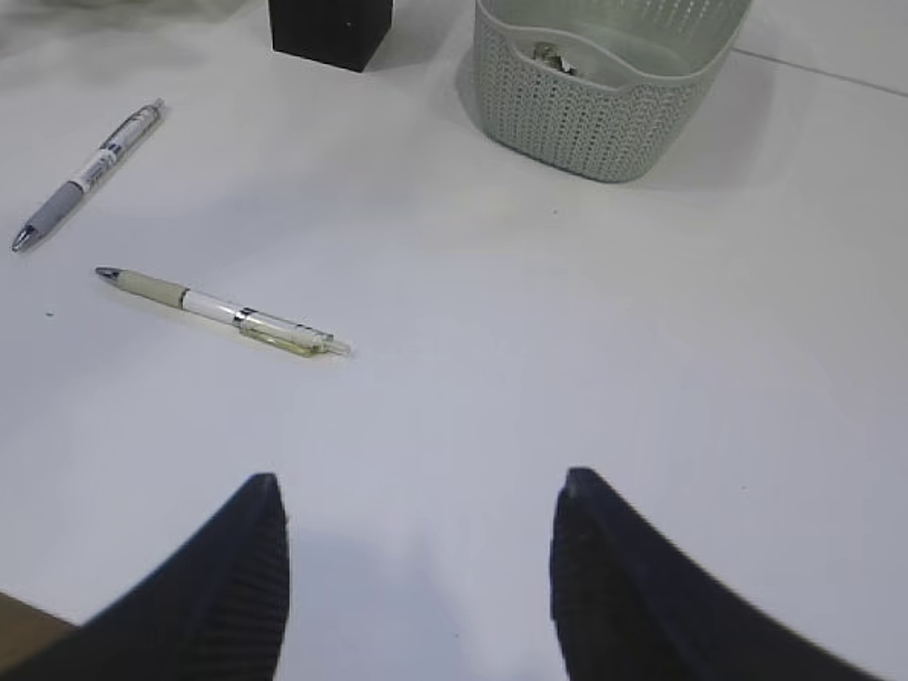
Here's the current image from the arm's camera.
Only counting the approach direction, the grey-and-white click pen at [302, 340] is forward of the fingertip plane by 26 cm.
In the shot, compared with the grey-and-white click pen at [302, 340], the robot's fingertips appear lower.
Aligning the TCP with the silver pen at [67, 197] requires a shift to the left.
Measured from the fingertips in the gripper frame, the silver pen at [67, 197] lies 20 cm left, 4 cm down and 35 cm forward.
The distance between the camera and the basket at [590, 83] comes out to 43 cm.
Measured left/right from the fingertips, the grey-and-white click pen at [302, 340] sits 6 cm left.
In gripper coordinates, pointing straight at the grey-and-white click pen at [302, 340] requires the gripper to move down.
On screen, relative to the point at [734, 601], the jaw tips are higher.
